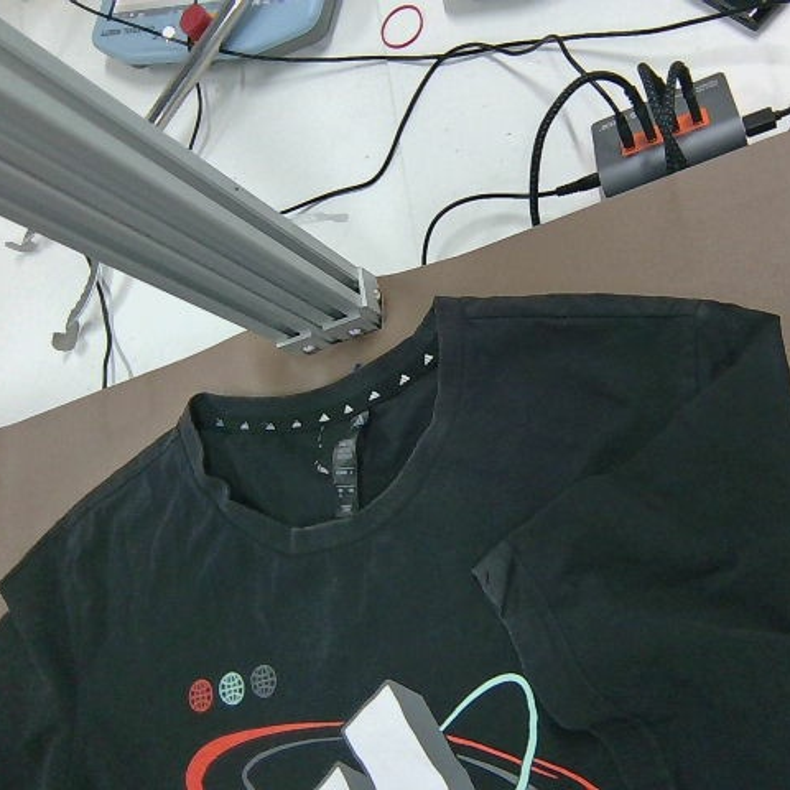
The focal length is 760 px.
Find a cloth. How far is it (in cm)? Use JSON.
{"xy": [553, 492], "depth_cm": 38.8}
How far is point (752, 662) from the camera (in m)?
0.310
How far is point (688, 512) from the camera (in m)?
0.353
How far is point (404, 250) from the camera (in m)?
0.598
